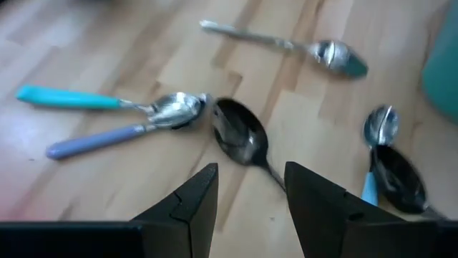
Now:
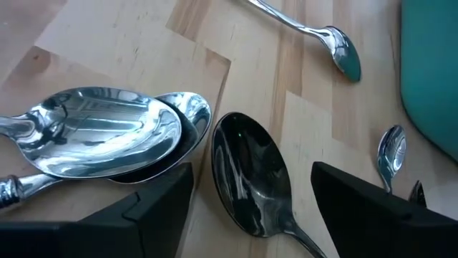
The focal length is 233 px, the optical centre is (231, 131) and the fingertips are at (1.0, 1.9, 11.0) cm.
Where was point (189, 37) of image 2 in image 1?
[221, 67]
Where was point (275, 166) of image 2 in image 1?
[252, 127]
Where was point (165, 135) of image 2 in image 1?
[193, 110]
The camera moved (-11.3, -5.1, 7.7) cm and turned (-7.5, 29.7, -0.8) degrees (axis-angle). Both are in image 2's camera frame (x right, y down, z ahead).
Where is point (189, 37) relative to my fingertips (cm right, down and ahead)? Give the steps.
Same point in image 1: (221, 67)
Lens distortion: small
Without the rotation = (221, 67) rotated by (7.5, -29.7, 0.8) degrees = (81, 15)
Parallax in x = 81 - 189 = -108 px
Pixels from centre = 81 - 231 = -150 px
Depth = (focal length × move right - pixels from centre × move ahead) / parallax = (233 × (-11.3) - (-150) × 7.7) / (-108) = (-2632.9 - (-1155)) / (-108) = -1477.9 / (-108) = 13.7 cm
Right of the camera = (x - centre x) × depth / focal length = (189 - 231) × 13.7 / 233 = -2.5 cm
Down from the camera = (y - centre y) × depth / focal length = (37 - 131) × 13.7 / 233 = -5.5 cm
From the fingertips = (right, down, depth) - fingertips = (-2.5, -5.5, 13.7) - (1.0, 1.9, 11.0) = (-3.5, -7.4, 2.7) cm
Between the fingers? no
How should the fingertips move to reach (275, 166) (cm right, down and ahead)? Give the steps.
Same point in image 1: (252, 127)
Lens distortion: small
Without the rotation = (252, 127) rotated by (7.5, -29.7, 0.8) degrees = (124, 93)
Parallax in x = 124 - 275 = -151 px
Pixels from centre = 124 - 231 = -107 px
Depth = (focal length × move right - pixels from centre × move ahead) / parallax = (233 × (-11.3) - (-107) × 7.7) / (-151) = (-2632.9 - (-823.9)) / (-151) = -1809 / (-151) = 12.0 cm
Right of the camera = (x - centre x) × depth / focal length = (275 - 231) × 12.0 / 233 = 2.3 cm
Down from the camera = (y - centre y) × depth / focal length = (166 - 131) × 12.0 / 233 = 1.8 cm
From the fingertips = (right, down, depth) - fingertips = (2.3, 1.8, 12.0) - (1.0, 1.9, 11.0) = (1.3, -0.1, 1.0) cm
Between the fingers? maybe
